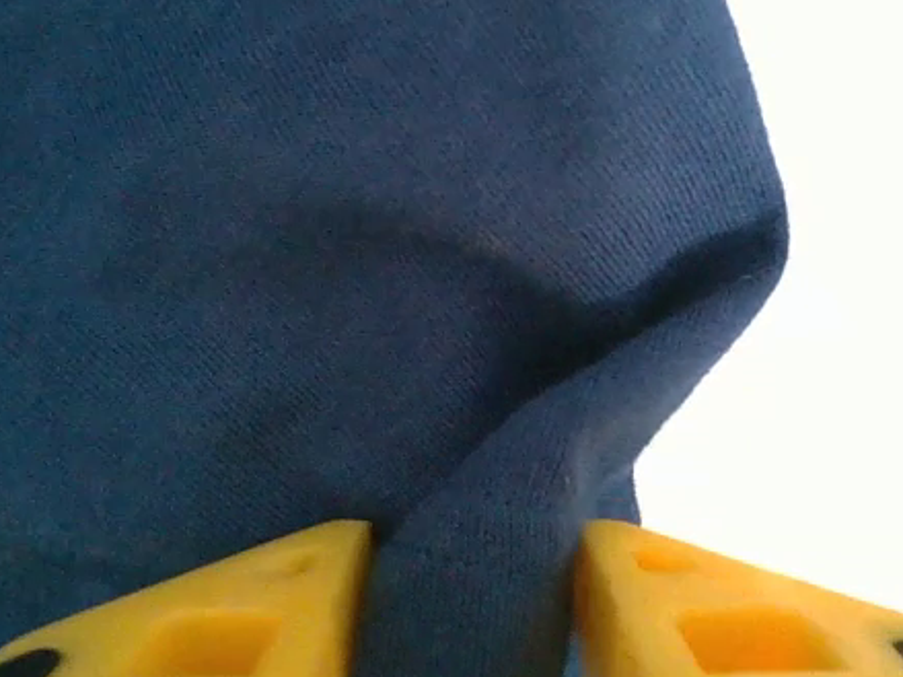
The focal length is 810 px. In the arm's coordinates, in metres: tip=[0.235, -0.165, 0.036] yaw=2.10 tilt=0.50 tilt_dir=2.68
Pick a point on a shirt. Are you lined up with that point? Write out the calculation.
Shirt: at (235, 132)
Where the gripper would land: (474, 563)
Gap right in the image: about -0.022 m
Gap up in the image: about 0.049 m
Image right, in the arm's axes = (cos(yaw), sin(yaw)) = (cos(2.10), sin(2.10)) = (-0.505, 0.863)
Image up, in the arm's axes = (-sin(yaw), cos(yaw)) = (-0.863, -0.505)
Move = gap right * image right + gap up * image up = -0.022 * (-0.505, 0.863) + 0.049 * (-0.863, -0.505) = (-0.031, -0.044) m
New position = tip + move = (0.235, -0.165) + (-0.031, -0.044) = (0.204, -0.209) m
Distance to move = sqrt((-0.031)^2 + (-0.044)^2) = 0.054 m
Lined up (within 0.02 m)? 0.054 >= 0.02, so no
